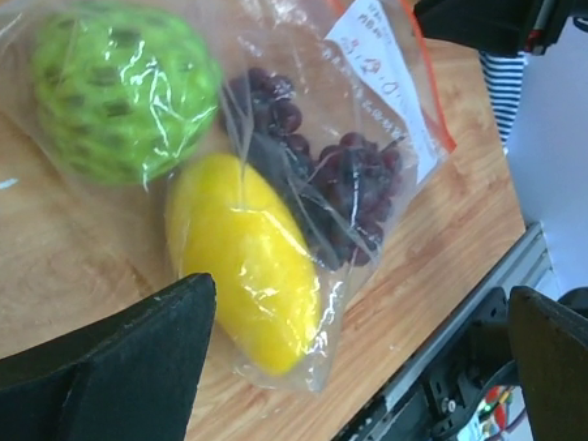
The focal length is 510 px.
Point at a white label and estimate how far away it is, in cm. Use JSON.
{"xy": [363, 35], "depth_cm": 30.3}
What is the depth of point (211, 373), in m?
0.278
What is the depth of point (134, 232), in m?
0.250
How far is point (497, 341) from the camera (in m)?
0.479
